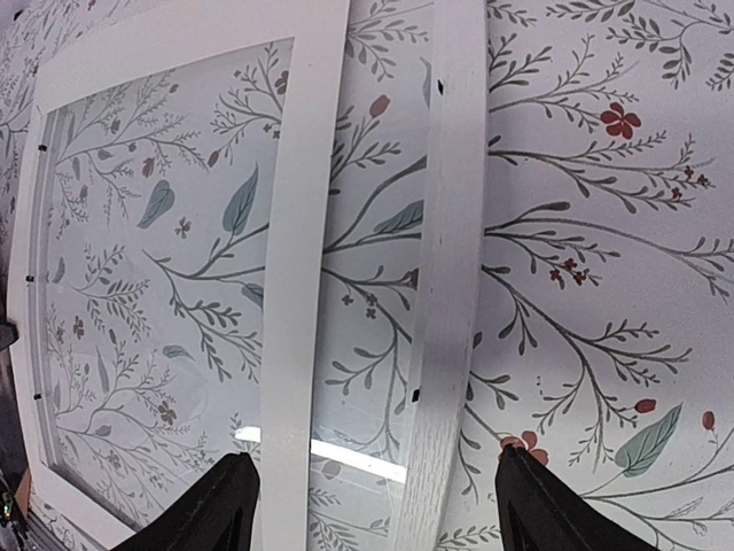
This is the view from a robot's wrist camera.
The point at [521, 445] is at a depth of 127 millimetres.
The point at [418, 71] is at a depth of 138 millimetres.
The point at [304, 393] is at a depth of 156 millimetres.
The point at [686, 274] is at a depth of 107 millimetres.
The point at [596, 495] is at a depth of 116 millimetres.
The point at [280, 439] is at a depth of 161 millimetres.
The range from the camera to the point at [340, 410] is 151 millimetres.
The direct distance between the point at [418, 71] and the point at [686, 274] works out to 126 millimetres.
